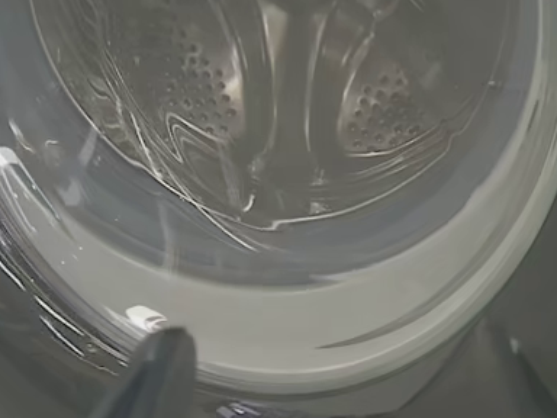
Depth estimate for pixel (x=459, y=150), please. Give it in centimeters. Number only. 40.1
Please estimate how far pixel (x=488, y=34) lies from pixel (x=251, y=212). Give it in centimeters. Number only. 17.6
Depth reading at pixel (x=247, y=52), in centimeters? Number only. 41.7
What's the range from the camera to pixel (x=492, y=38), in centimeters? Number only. 37.0
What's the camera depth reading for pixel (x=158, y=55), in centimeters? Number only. 42.1
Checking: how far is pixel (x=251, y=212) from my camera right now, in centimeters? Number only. 45.0
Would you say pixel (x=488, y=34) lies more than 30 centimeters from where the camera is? Yes.
